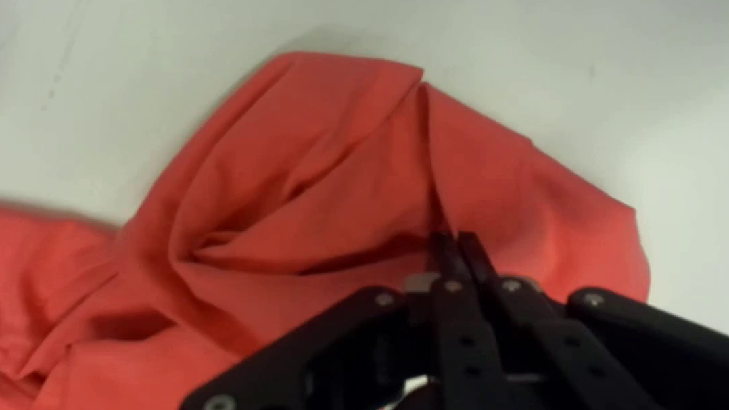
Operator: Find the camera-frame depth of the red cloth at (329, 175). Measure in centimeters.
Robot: 16.4 cm
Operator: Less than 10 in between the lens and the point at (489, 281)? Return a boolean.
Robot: true
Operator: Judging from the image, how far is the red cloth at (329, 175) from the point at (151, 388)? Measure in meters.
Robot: 0.102 m
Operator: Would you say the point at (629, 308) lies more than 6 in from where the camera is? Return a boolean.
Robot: false
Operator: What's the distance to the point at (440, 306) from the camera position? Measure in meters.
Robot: 0.117 m
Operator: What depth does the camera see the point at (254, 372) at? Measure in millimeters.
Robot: 95 mm
